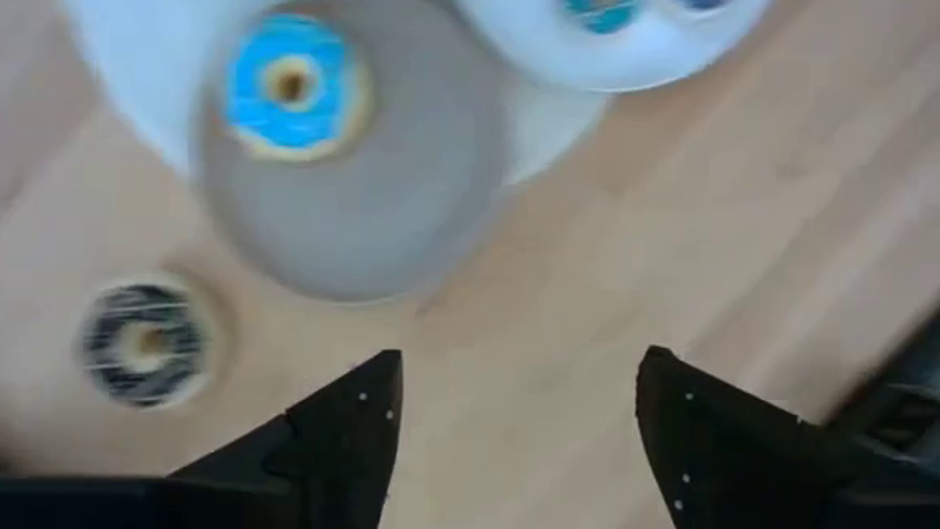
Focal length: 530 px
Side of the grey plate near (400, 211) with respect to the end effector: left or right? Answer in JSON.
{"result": "left"}

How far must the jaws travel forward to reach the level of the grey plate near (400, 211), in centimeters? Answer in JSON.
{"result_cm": 22.6}

